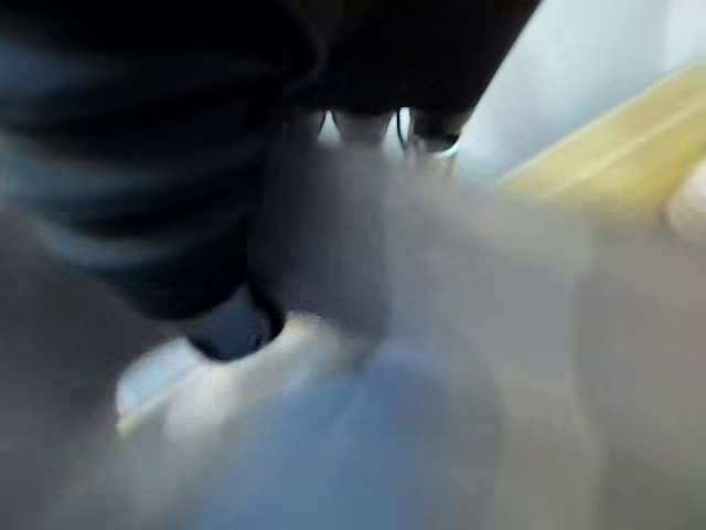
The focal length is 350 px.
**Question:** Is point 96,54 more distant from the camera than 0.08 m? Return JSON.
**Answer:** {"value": false}

